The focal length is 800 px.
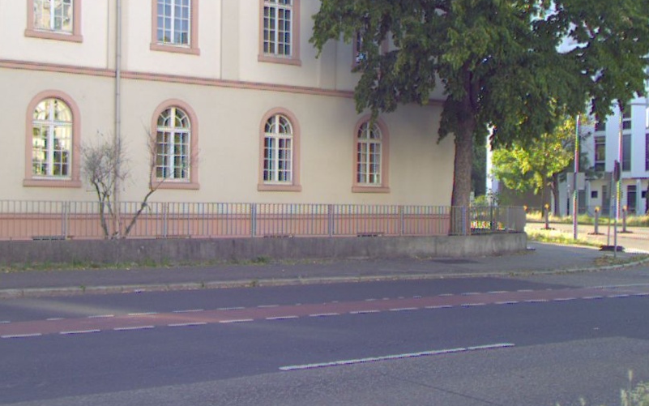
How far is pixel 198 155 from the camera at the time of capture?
22996mm

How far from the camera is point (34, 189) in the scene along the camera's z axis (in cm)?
2019

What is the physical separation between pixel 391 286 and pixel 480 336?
5.89 m

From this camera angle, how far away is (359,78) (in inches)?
923

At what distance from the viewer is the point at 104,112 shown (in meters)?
21.3

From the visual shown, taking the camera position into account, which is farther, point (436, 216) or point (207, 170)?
point (436, 216)

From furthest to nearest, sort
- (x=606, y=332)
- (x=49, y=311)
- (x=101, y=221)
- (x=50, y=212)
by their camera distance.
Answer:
1. (x=50, y=212)
2. (x=101, y=221)
3. (x=49, y=311)
4. (x=606, y=332)

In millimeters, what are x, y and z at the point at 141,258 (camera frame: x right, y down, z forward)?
(-4105, 1178, 17462)

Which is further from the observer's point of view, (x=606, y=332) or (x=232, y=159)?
(x=232, y=159)

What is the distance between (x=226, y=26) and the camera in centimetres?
2351

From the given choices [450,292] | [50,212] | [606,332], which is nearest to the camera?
[606,332]

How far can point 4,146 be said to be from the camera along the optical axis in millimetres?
19723

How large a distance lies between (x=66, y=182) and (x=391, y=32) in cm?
1005

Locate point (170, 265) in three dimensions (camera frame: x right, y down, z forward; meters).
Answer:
(-3.25, 1.27, 16.55)

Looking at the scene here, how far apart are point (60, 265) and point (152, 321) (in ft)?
22.5

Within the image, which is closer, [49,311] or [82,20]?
[49,311]

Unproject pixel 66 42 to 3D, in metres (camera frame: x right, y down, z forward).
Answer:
(-6.93, -4.15, 20.71)

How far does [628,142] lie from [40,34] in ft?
215

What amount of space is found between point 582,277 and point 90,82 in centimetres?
1307

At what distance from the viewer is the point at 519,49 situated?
21602 mm

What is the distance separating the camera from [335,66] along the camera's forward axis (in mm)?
25928

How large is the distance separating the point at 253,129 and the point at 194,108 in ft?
6.70

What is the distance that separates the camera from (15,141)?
19893mm
